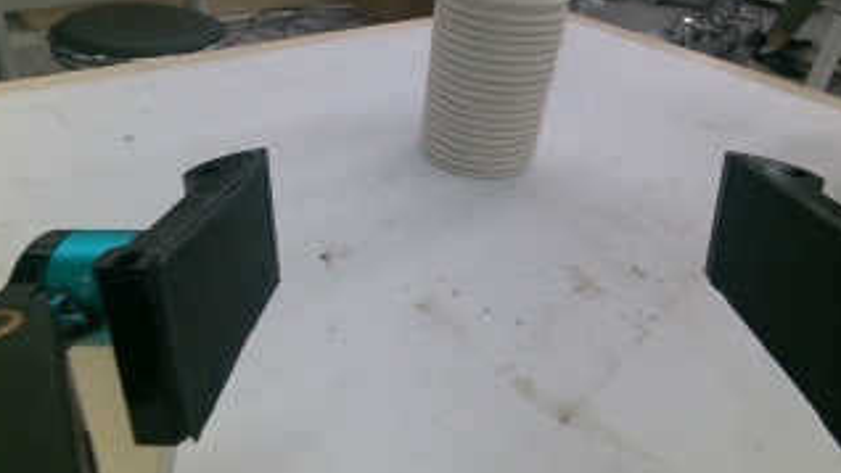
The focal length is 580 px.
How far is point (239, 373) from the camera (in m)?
0.20
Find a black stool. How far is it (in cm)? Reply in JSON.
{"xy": [120, 33], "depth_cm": 106.1}
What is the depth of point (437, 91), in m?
0.32
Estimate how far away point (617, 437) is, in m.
0.19
